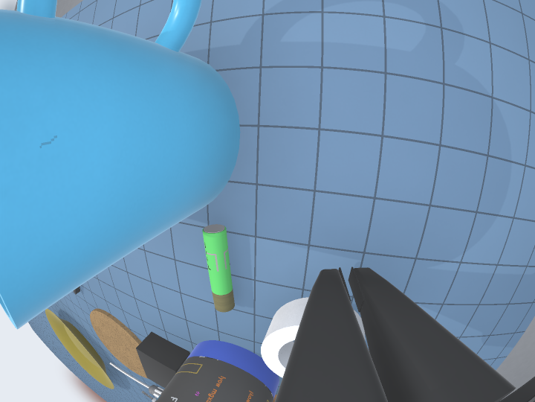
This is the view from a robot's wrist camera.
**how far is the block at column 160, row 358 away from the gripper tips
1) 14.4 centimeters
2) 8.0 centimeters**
1)

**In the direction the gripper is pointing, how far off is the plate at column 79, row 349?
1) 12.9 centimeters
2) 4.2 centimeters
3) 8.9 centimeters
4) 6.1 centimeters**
4)

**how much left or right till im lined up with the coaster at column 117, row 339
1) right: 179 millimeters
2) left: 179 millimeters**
2)

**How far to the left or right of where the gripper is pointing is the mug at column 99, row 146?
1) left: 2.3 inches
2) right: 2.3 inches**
1)

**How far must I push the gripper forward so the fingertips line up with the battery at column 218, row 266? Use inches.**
0.4 inches

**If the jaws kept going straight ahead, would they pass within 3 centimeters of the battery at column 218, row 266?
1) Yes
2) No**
2)

